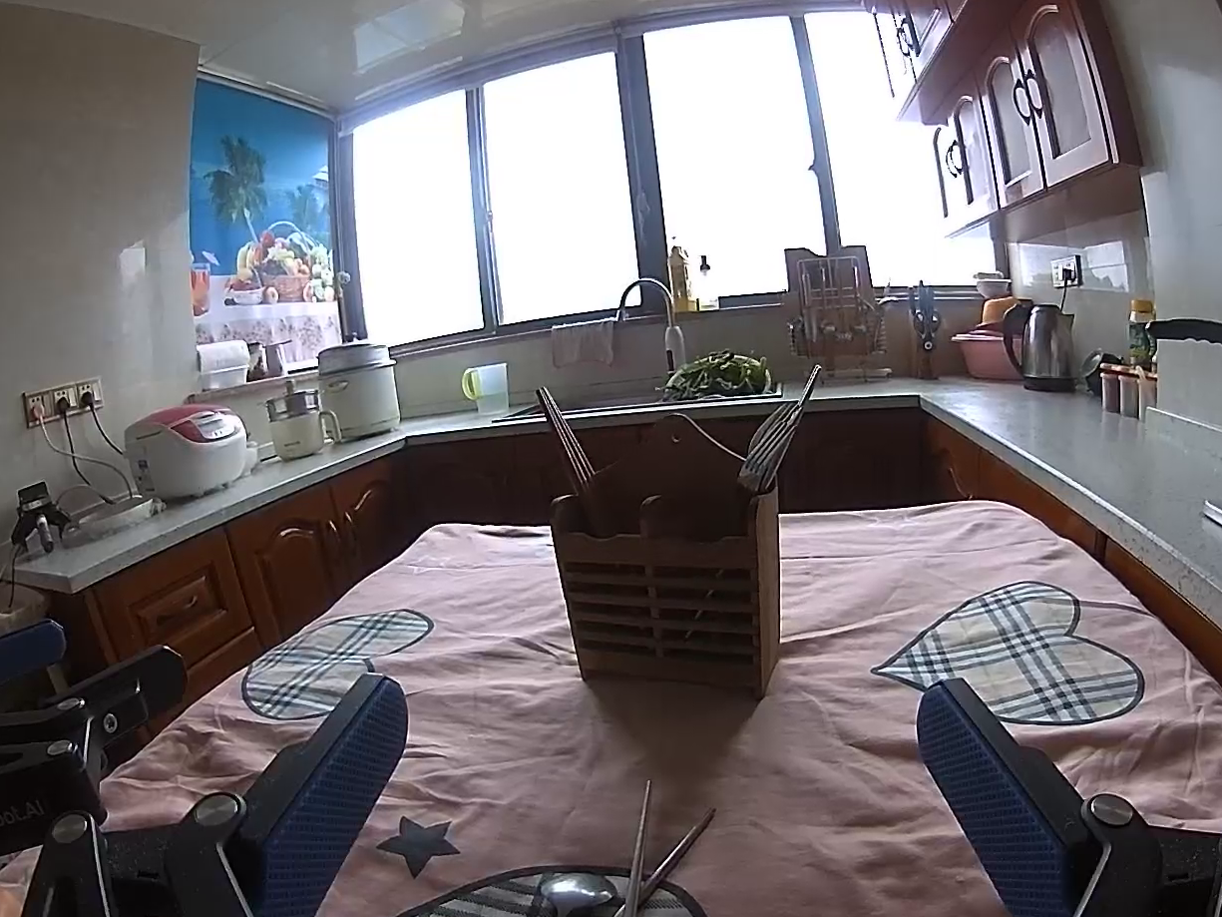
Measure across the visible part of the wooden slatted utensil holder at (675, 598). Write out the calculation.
Physical size ≈ 18.9 cm
Edges: (665, 417), (665, 680)
Size in the image = 680 − 417 = 263 px
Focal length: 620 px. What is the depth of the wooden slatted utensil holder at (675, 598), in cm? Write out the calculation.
Depth = focal length × physical size ÷ size in the image = 620 × 18.9 ÷ 263 = 44.6 cm
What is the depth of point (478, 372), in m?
1.920
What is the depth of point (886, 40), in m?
1.490
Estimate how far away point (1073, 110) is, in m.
0.769
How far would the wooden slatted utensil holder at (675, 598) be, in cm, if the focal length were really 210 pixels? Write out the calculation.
Depth = focal length × physical size ÷ size in the image = 210 × 18.9 ÷ 263 = 15.1 cm
